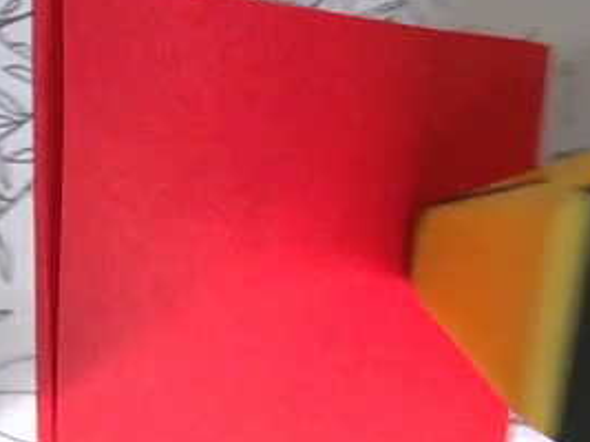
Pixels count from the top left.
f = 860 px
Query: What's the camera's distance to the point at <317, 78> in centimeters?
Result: 13.6 cm.
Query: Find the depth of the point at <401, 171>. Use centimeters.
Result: 14.8 cm.
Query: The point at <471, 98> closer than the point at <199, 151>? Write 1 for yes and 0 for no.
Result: 0
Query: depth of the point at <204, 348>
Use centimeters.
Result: 12.9 cm.
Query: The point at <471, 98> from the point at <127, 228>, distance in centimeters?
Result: 6.9 cm.
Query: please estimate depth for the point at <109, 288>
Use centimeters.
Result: 11.9 cm.
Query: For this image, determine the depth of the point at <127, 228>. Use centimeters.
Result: 12.0 cm.
